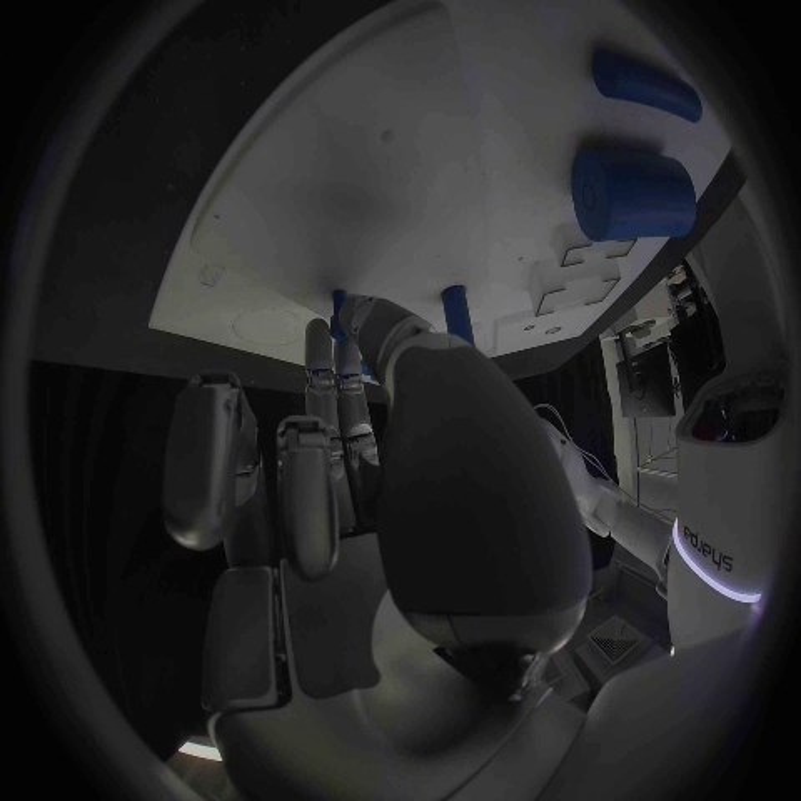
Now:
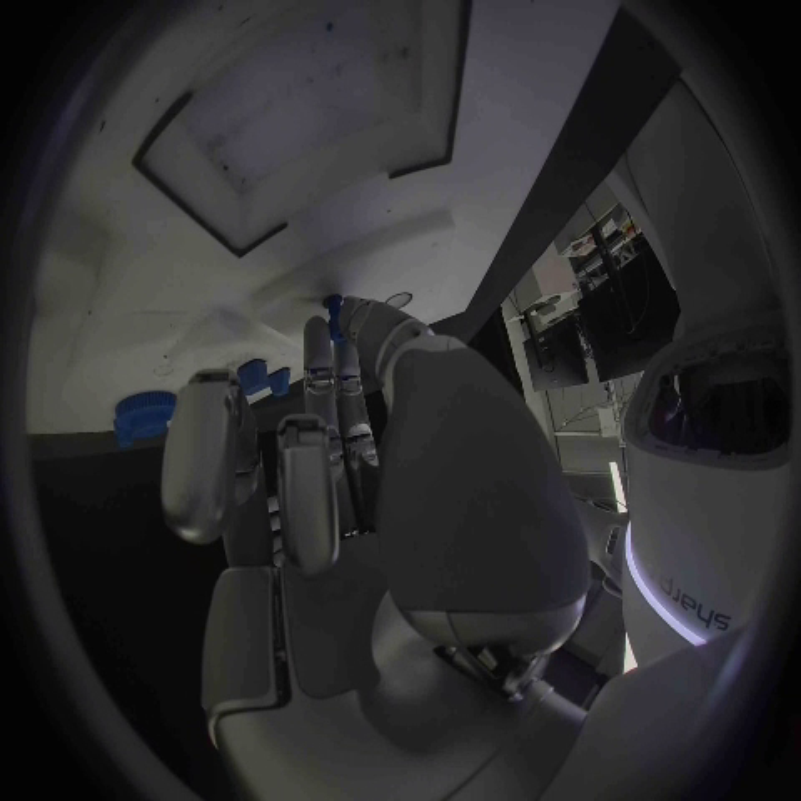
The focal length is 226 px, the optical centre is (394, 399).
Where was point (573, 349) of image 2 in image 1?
[664, 377]
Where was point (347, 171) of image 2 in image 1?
[574, 301]
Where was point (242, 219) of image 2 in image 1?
[544, 308]
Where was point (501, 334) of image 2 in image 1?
[596, 353]
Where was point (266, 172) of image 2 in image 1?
[557, 300]
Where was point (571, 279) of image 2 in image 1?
[667, 304]
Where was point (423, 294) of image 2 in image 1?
[564, 328]
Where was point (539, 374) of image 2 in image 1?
[629, 400]
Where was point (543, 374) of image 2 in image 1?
[633, 400]
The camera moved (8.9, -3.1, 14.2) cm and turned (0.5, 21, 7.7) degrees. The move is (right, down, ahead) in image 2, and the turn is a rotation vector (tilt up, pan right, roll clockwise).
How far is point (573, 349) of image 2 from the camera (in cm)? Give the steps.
Same point in image 1: (664, 377)
Lens distortion: too large to triangulate
Depth by eye ≈ 115.3 cm
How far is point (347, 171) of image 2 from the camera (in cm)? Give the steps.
Same point in image 1: (574, 301)
Lens distortion: too large to triangulate
Depth by eye ≈ 4.6 cm
